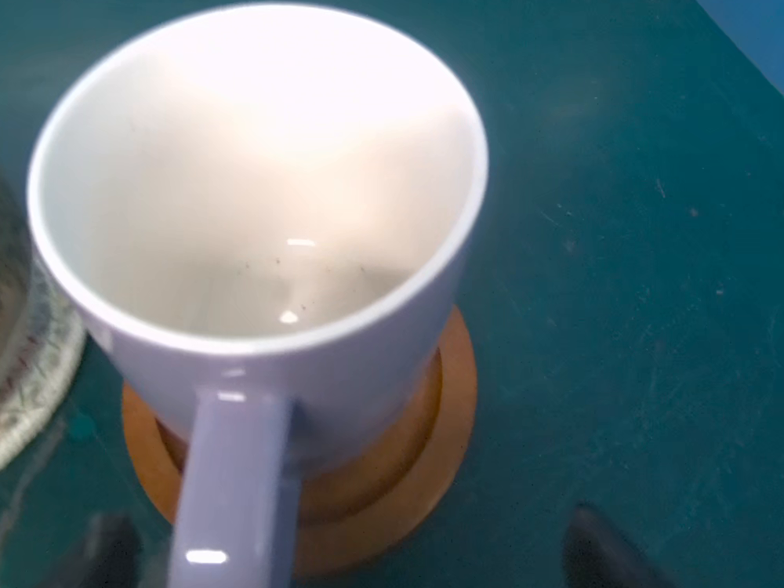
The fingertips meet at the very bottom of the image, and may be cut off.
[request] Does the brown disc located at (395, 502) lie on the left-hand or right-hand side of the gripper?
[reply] right
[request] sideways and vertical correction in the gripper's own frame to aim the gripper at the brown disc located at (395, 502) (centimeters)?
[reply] 1.7 cm to the right, then 4.0 cm down
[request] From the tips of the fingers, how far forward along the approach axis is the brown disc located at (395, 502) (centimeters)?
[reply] 3.8 cm
